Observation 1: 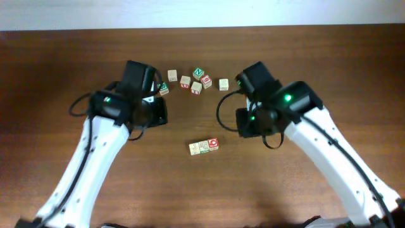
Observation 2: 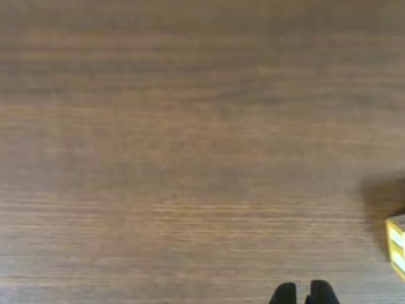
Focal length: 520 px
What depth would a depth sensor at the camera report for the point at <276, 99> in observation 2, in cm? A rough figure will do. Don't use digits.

Twenty-eight centimetres

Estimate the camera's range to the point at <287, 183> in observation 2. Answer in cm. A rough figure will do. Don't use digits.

Twenty-nine centimetres

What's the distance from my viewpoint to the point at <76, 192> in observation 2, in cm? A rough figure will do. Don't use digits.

Twenty-nine centimetres

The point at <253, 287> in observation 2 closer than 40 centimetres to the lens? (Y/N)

Y

